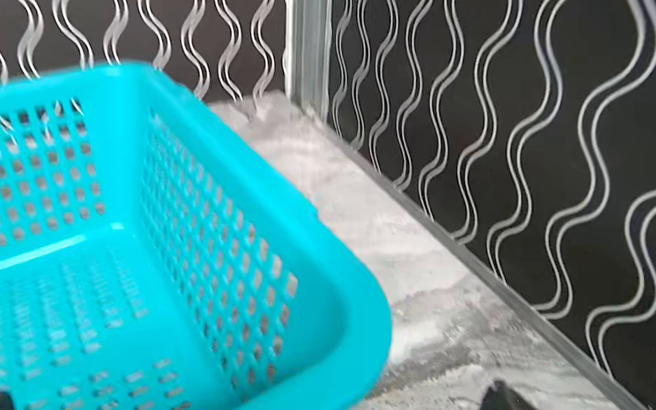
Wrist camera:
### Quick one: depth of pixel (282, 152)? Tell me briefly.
42.5 cm from the camera.

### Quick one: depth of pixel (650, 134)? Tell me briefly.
26.9 cm from the camera.

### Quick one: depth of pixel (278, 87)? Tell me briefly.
56.8 cm from the camera.

